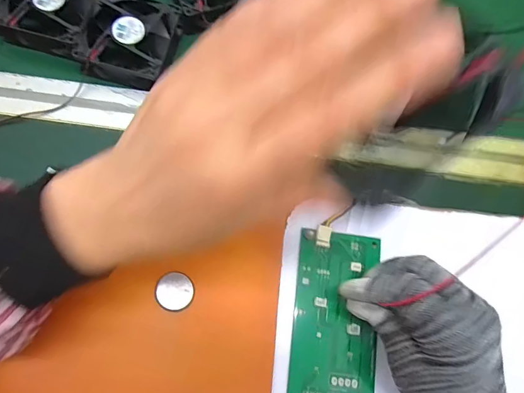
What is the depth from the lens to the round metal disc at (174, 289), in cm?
28.3
